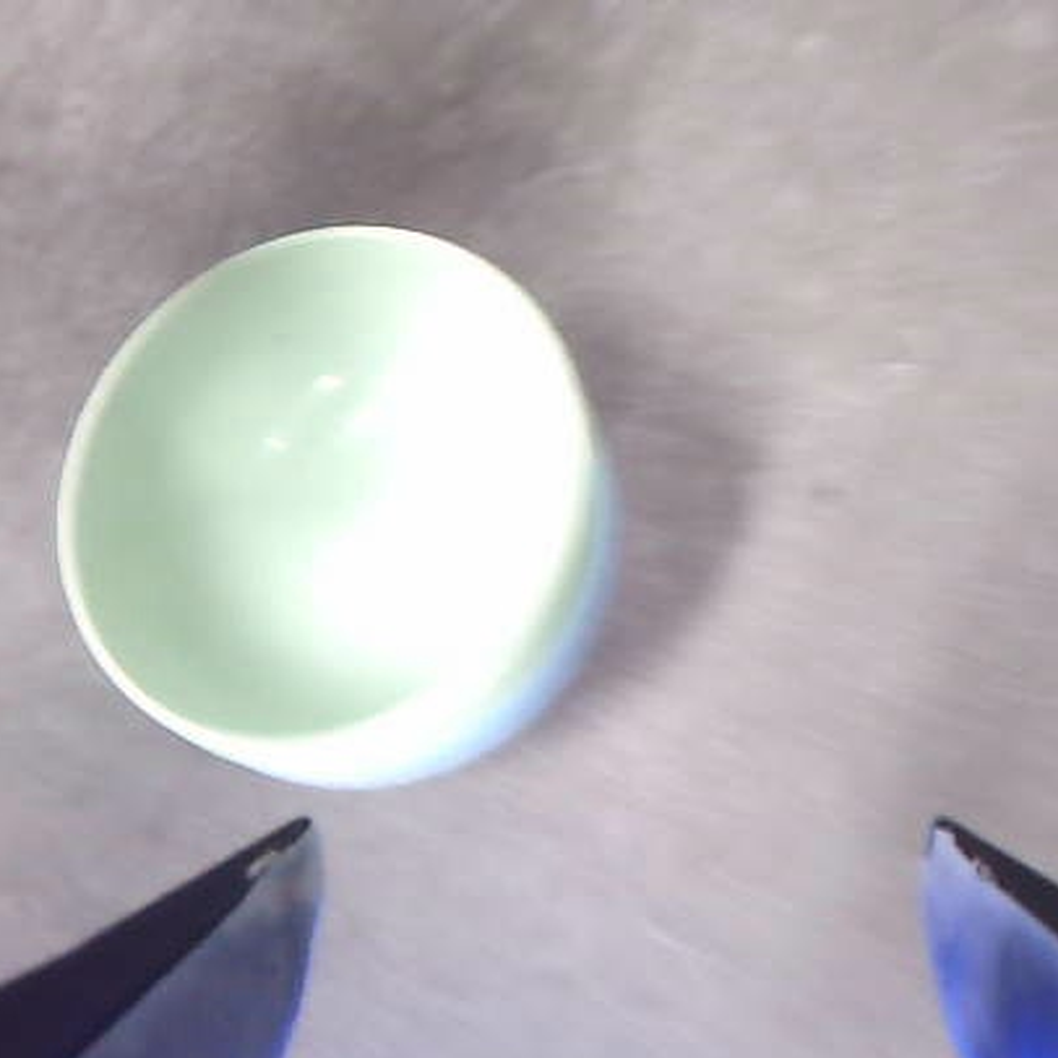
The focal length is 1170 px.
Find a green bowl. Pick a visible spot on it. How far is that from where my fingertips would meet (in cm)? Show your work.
Where the fingertips would meet: at (624, 848), depth ≈ 13.4 cm
Green bowl: at (334, 483), depth ≈ 36.2 cm
Forward = object depth − fingertip depth = 36.2 − 13.4 = 22.8 cm
Right of the fingertips ≈ -8.9 cm
Down from the fingertips ≈ -6.9 cm
Distance = √(forward² + right² + down²) = √(22.8² + (-8.9)² + (-6.9)²) = 25.4 cm
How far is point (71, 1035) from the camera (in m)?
0.07
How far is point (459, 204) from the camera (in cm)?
40.9
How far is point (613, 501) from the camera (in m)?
0.37
